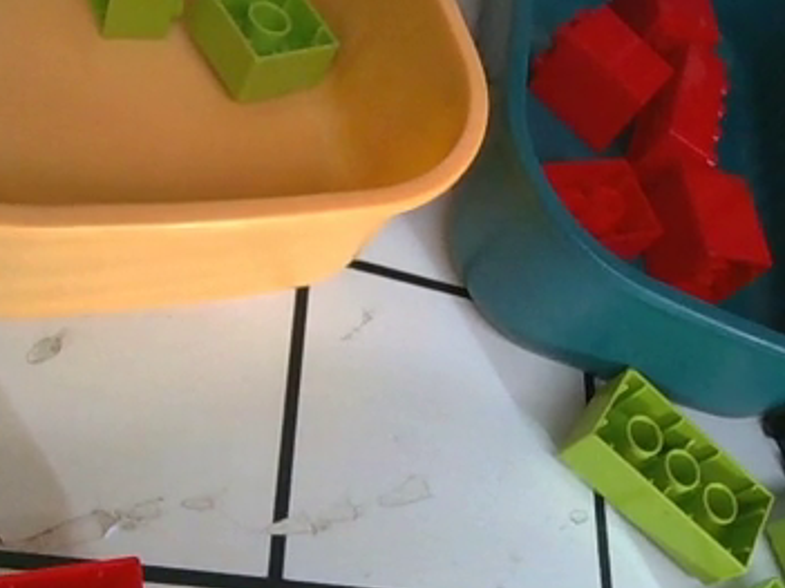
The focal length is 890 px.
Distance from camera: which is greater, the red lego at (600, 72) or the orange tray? The red lego sits farther back.
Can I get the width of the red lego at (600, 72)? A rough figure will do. The red lego at (600, 72): about 4 cm.
